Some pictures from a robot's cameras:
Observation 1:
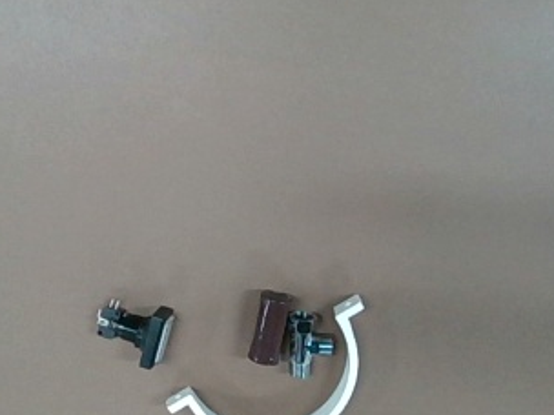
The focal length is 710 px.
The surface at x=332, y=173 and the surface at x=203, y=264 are 139 mm apart.
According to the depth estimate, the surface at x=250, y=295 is 634 mm from the camera.
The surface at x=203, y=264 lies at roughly 626 mm from the camera.
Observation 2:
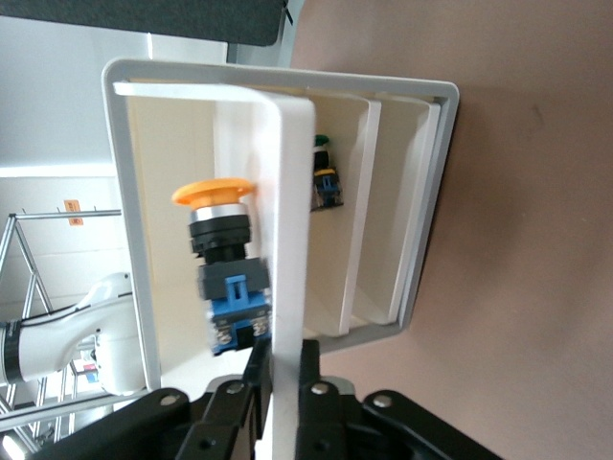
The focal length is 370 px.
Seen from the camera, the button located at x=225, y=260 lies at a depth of 168 mm.
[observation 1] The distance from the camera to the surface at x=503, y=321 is 653 mm.
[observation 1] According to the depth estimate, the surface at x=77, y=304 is 625 mm from the camera.
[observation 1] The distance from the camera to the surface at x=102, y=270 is 621 mm.
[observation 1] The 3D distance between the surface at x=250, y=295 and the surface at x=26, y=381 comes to 225 mm.
